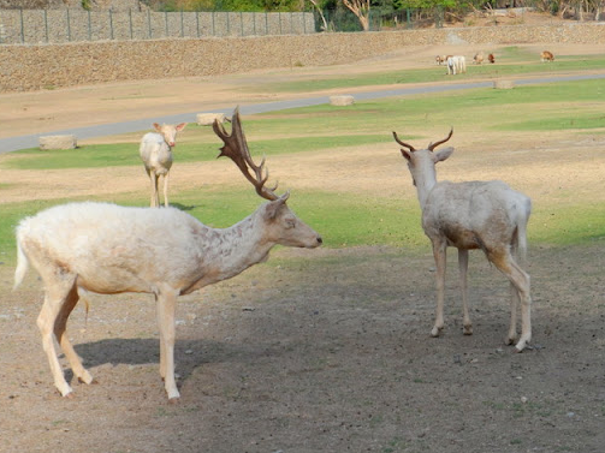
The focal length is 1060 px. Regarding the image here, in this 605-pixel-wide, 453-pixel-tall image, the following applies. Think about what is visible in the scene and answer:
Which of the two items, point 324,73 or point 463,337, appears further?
point 324,73

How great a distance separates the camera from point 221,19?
74.6 meters

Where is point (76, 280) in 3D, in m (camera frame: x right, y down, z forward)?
(-1.77, 0.42, 8.36)

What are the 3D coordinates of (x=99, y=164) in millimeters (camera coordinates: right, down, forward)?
(-4574, -1409, 23975)

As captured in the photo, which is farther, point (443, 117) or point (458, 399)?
point (443, 117)

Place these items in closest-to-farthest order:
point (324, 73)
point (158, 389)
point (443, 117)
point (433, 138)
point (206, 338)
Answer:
point (158, 389) < point (206, 338) < point (433, 138) < point (443, 117) < point (324, 73)

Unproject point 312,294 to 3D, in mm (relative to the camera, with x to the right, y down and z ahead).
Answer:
(105, 746, 11584)

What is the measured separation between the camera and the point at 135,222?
833cm

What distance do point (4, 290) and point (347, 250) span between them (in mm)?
4313

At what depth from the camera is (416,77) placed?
5838 cm

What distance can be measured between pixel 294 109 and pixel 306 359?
29.3 meters

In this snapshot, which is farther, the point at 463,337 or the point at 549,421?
the point at 463,337

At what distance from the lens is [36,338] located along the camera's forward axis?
33.6 feet

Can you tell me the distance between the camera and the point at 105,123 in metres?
36.0

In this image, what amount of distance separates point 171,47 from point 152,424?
194ft

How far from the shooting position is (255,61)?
72.1m

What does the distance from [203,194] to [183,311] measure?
7828mm

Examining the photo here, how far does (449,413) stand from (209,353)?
267cm

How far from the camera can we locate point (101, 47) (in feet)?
196

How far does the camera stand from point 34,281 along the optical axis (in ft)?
41.7

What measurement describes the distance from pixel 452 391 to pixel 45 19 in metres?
56.8

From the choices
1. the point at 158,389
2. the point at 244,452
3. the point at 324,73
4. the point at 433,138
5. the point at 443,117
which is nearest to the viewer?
the point at 244,452

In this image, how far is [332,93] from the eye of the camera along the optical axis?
47456mm
